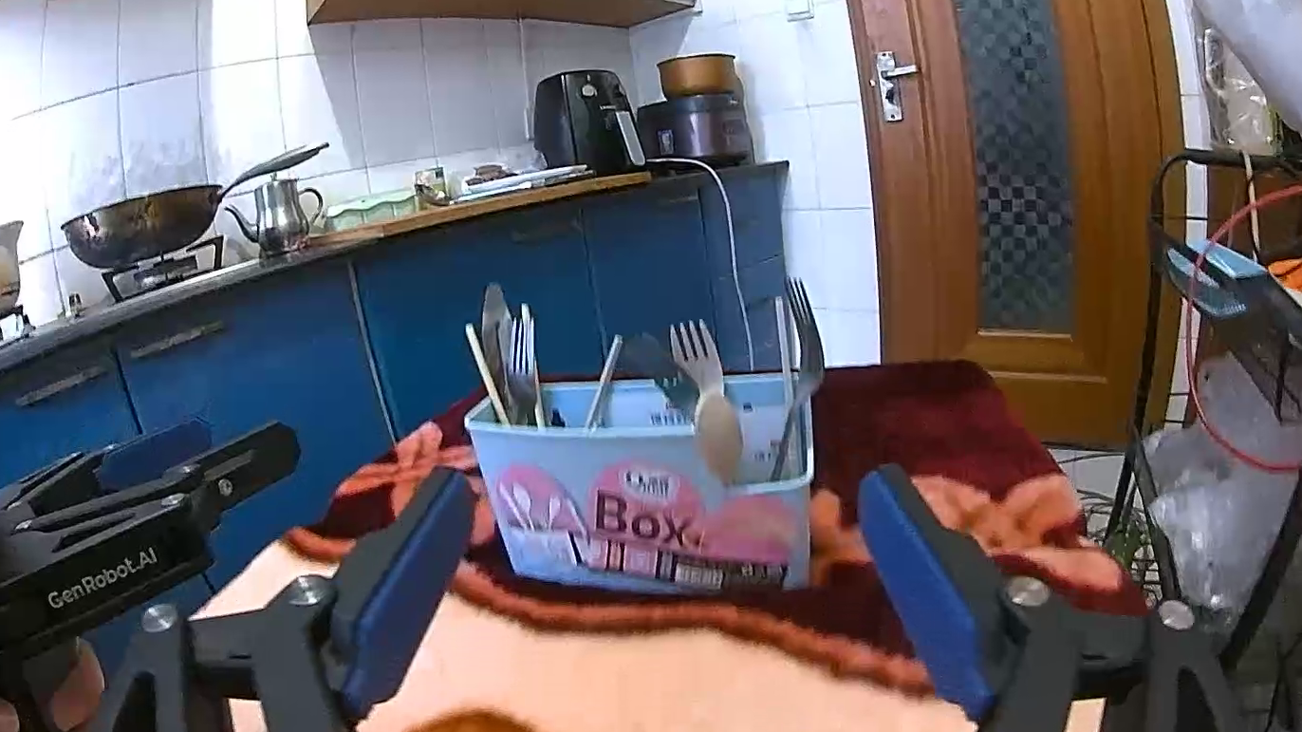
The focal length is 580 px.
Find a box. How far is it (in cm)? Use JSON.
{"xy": [622, 504], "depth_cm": 29.8}
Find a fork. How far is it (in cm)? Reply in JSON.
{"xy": [811, 349], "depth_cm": 30.0}
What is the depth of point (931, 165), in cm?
130.5
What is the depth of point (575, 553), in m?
0.32
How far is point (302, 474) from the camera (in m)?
0.71
